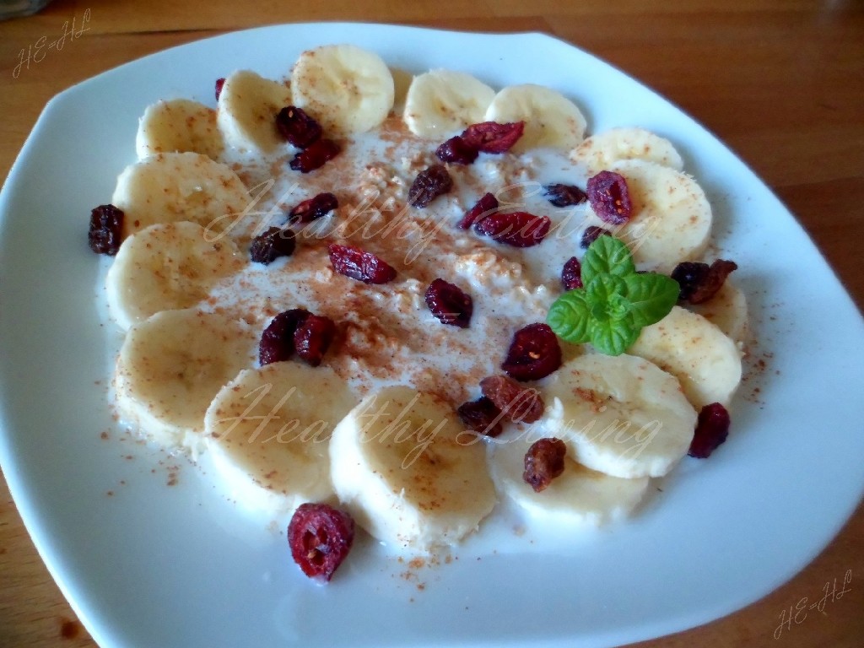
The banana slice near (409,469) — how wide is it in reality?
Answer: 0.034 m
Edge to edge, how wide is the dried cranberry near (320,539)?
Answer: 0.013 m
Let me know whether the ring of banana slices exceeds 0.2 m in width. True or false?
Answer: False
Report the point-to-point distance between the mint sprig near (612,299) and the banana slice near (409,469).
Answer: 0.059 m
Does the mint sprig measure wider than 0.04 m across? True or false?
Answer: False
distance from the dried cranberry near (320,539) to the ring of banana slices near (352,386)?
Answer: 0.040 m
